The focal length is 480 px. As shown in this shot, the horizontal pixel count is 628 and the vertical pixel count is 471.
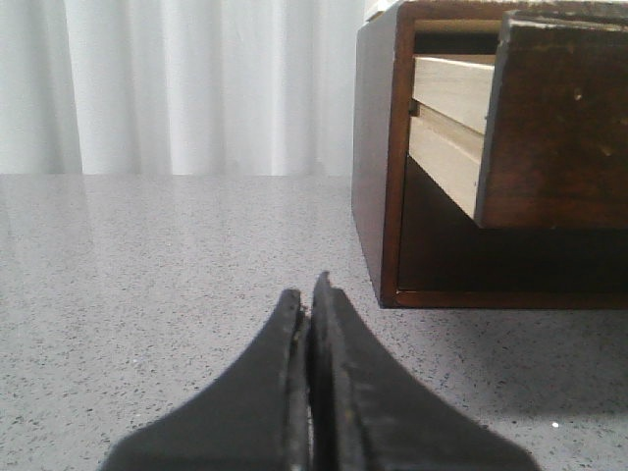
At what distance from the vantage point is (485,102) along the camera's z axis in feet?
0.62

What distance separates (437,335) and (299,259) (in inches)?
6.25

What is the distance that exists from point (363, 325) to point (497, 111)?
114mm

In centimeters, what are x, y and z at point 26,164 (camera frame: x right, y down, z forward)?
(-45.1, -7.7, 76.0)

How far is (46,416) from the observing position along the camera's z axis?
0.806 feet

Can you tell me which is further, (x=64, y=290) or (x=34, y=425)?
(x=64, y=290)

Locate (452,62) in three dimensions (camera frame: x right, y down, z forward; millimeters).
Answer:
(68, -75, 239)

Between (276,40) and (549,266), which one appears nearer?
(549,266)

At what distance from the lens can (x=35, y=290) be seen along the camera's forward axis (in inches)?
15.01

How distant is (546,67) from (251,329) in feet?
0.78

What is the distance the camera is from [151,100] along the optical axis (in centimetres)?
72.7

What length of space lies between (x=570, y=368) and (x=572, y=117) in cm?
17.8

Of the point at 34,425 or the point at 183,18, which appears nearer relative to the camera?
the point at 34,425

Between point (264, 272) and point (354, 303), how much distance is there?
9.3 centimetres

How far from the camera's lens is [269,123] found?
744 millimetres

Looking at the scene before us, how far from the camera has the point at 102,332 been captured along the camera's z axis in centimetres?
32.3

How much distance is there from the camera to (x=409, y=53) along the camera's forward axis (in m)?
0.30

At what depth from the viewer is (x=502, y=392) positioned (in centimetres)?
26.6

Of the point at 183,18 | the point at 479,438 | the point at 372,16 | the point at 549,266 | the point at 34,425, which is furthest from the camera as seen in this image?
the point at 183,18

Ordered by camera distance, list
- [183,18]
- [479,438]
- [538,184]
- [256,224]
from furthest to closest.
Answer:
[183,18] > [256,224] > [538,184] > [479,438]

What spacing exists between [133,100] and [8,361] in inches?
20.24

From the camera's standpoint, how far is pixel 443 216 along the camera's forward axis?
1.090 feet

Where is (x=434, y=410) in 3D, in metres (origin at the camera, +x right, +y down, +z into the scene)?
(0.017, 0.028, 0.068)
